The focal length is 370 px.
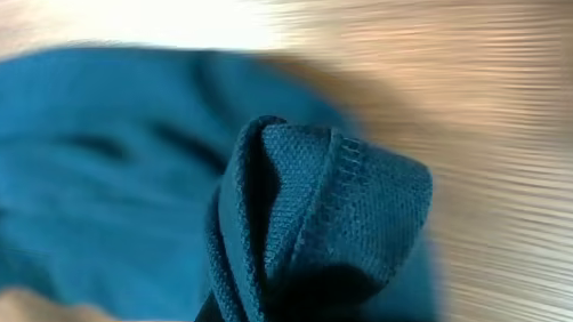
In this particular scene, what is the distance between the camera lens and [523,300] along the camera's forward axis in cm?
17.6

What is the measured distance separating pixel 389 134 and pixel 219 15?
109mm

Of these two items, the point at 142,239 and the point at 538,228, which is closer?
the point at 538,228

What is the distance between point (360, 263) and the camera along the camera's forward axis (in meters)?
0.087

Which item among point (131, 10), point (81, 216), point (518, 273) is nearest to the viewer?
point (518, 273)

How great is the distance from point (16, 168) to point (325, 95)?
0.900ft

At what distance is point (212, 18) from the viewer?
0.657 ft

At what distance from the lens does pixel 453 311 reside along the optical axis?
0.628 feet

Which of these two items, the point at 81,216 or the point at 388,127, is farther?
the point at 81,216

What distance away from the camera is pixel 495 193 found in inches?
6.63

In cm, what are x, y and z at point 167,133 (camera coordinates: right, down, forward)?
(-7.4, -1.7, 22.5)

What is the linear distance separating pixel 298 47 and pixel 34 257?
315 millimetres

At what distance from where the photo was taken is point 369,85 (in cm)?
17.7

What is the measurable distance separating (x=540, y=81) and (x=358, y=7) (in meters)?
0.079

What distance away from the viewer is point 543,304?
6.82 inches

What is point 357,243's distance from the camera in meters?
0.086

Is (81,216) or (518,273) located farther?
(81,216)

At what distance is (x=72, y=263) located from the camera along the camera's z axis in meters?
0.307

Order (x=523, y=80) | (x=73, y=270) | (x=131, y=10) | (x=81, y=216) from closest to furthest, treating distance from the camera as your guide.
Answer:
1. (x=523, y=80)
2. (x=131, y=10)
3. (x=81, y=216)
4. (x=73, y=270)

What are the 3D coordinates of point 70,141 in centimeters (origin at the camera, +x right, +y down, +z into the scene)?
(-16.0, -1.5, 26.4)

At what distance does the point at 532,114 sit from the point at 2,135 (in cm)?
37.0

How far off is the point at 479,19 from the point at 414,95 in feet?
0.125

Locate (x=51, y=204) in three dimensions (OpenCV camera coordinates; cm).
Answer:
(-19.4, 3.6, 29.3)
